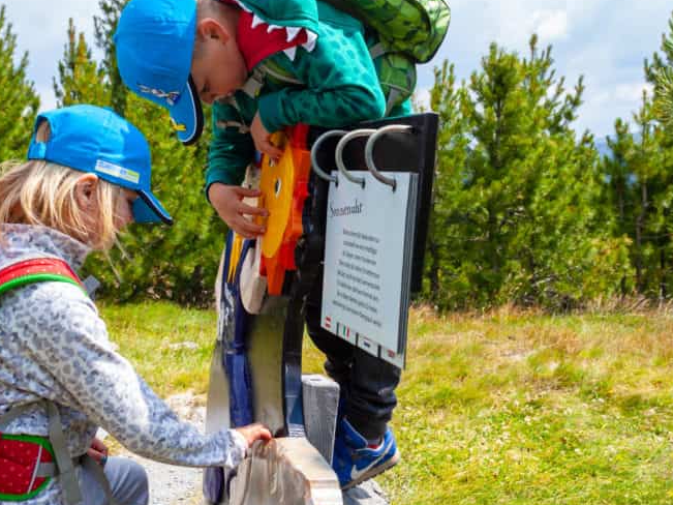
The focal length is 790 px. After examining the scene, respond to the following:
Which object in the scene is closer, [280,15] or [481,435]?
[280,15]

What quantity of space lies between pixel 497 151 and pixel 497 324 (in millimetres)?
2972

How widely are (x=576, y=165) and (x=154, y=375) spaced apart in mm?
7089

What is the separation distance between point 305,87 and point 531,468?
2.32 meters

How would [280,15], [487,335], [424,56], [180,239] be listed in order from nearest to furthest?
[280,15] → [424,56] → [487,335] → [180,239]

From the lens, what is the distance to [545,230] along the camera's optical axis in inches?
382

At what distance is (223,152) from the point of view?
216 cm

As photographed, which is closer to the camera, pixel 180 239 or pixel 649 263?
pixel 180 239

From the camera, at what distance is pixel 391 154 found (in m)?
1.43

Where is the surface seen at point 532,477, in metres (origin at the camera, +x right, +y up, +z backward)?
(0.82, -0.93, -3.32)

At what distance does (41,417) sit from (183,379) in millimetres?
3601

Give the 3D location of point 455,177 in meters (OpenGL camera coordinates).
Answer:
(1.44, 0.91, -9.55)

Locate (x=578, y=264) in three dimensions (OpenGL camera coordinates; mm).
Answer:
(3038, -145, -9961)

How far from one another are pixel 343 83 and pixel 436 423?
2.81m

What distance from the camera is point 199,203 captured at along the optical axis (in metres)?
9.24

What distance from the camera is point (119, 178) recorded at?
1.67m

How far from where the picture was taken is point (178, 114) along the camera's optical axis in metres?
1.81

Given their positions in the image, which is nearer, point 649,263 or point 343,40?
point 343,40

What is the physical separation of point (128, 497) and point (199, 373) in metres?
3.39

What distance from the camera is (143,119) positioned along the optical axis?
28.4 feet

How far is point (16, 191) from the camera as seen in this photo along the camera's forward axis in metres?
1.64

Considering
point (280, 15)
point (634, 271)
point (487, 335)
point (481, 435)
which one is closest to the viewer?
point (280, 15)

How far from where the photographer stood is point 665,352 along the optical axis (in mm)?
5364
